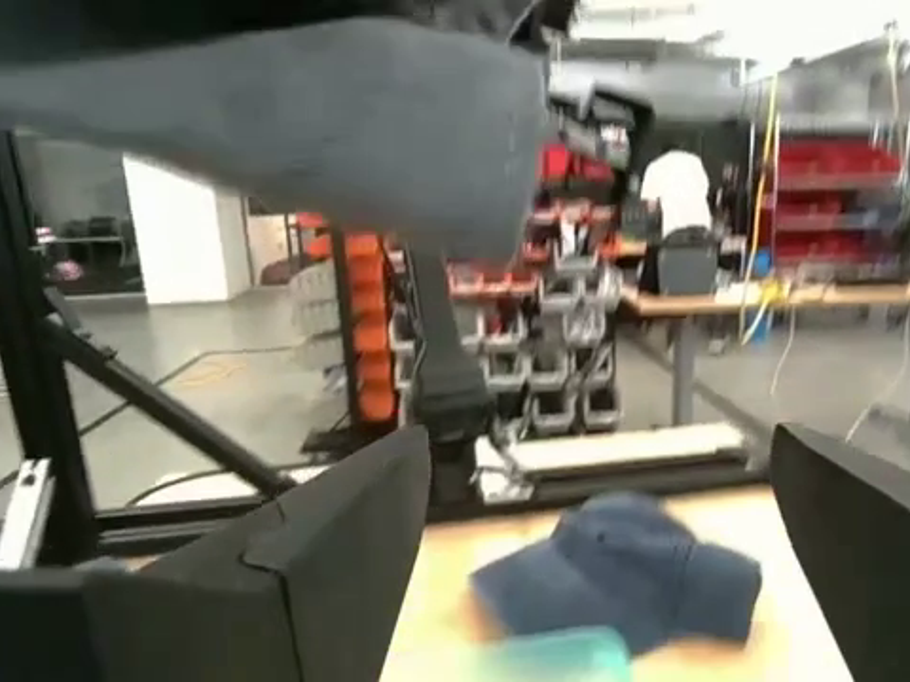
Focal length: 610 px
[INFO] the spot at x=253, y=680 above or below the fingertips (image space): Below.
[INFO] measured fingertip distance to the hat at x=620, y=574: 39.7 centimetres.
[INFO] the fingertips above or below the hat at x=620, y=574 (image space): Above.
